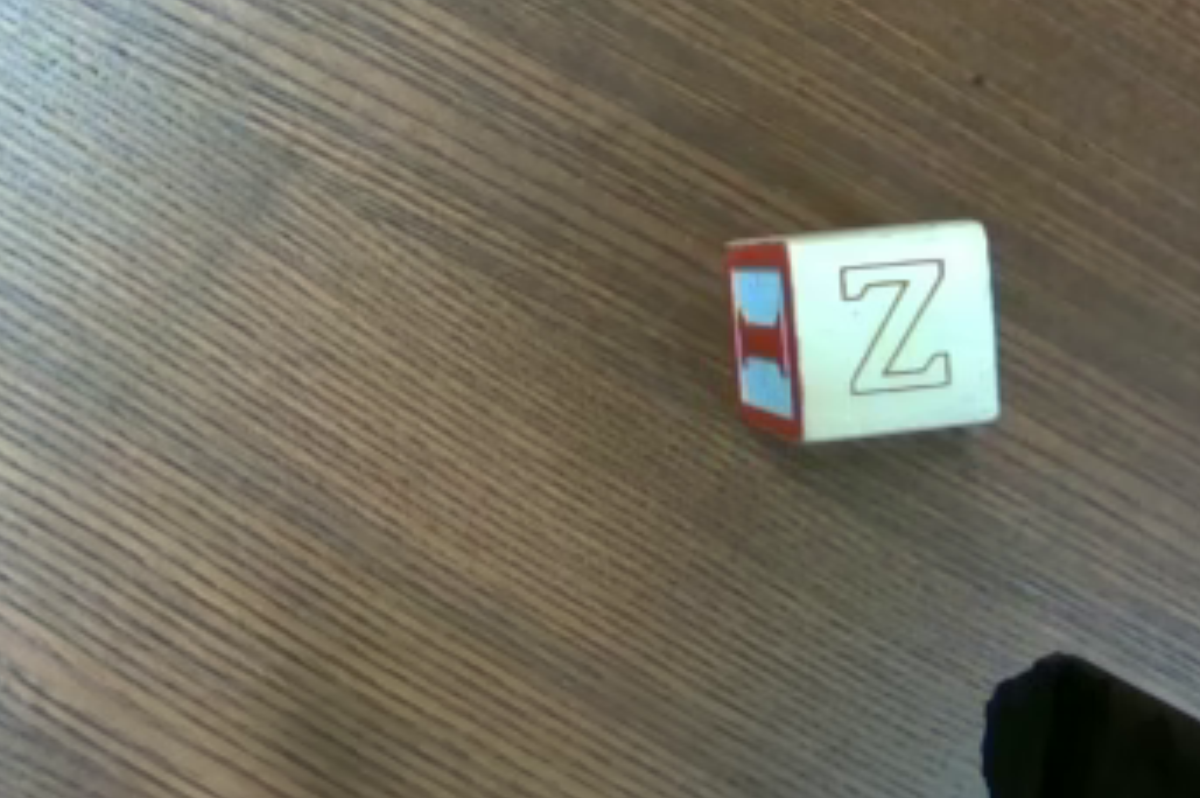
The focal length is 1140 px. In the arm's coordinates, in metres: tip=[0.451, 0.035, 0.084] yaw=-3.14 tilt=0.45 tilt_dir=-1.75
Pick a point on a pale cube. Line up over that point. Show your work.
Pale cube: pixel (862, 302)
Going straight down, the gripper lands at: (418, 511)
Offset right in the image ≈ 0.062 m
Offset up in the image ≈ 0.036 m
Image right, in the arm's axes = (cos(yaw), sin(yaw)) = (cos(-3.14), sin(-3.14)) = (-1.000, -0.002)
Image up, in the arm's axes = (-sin(yaw), cos(yaw)) = (0.002, -1.000)
Move = offset right · image right + offset up · image up = 0.062 · (-1.000, -0.002) + 0.036 · (0.002, -1.000) = (-0.062, -0.036) m
Target = tip + move = (0.451, 0.035) + (-0.062, -0.036) = (0.389, -0.001) m
Distance to move = √((-0.062)² + (-0.036)²) = 0.072 m
Lined up to begin with (within 0.02 m)? 0.072 ≥ 0.02, so no
